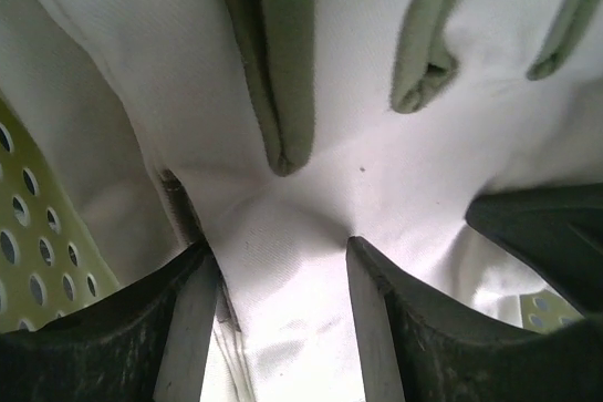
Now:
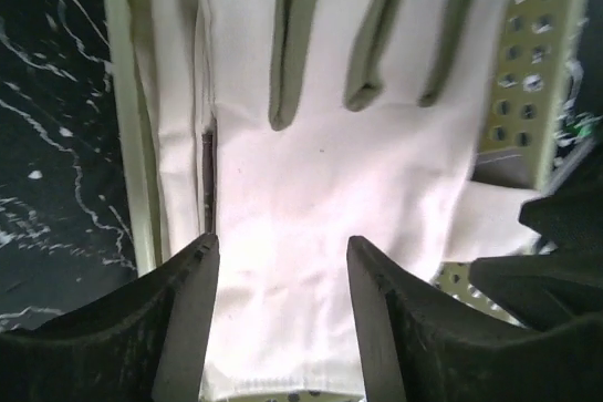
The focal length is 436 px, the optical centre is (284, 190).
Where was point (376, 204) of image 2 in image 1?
[269, 283]
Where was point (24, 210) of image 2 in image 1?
out of view
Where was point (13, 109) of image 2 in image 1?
out of view
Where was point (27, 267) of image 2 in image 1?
out of view
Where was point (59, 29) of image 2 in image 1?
out of view
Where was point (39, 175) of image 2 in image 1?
out of view
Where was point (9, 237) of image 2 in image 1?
out of view
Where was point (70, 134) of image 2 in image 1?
out of view
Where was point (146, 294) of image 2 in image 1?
on the gripper
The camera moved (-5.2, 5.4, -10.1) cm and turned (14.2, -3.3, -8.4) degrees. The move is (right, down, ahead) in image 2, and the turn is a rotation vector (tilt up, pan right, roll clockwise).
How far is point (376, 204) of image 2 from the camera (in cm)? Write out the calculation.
Same point in image 1: (269, 283)
Lens distortion: small
Without the rotation = (269, 283) rotated by (-14.2, 3.3, 8.4) degrees = (271, 403)
Shift in y = 403 - 204 = 199 px
Pixels from centre = 403 - 190 = 213 px
Depth = (focal length · move down - pixels from centre · move ahead) / shift = (436 · 5.4 - 213 · (-10.1)) / 199 = (2354.4 - (-2151.3)) / 199 = 4505.7 / 199 = 22.6 cm
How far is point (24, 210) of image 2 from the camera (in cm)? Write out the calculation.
Same point in image 1: out of view, so can't triangulate
Depth by eye ≈ 22.2 cm
